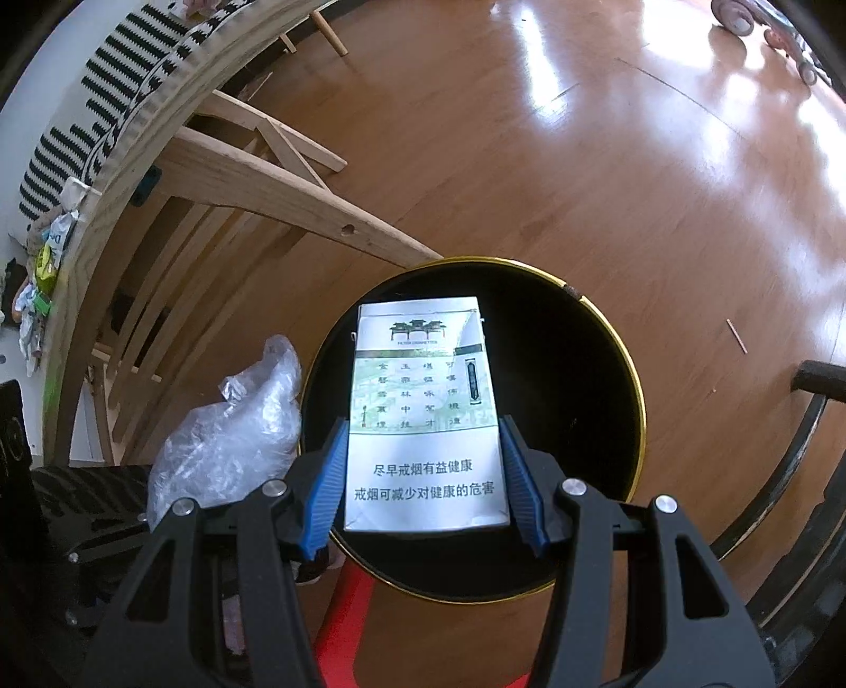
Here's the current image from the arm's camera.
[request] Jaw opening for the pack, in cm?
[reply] 5.9 centimetres
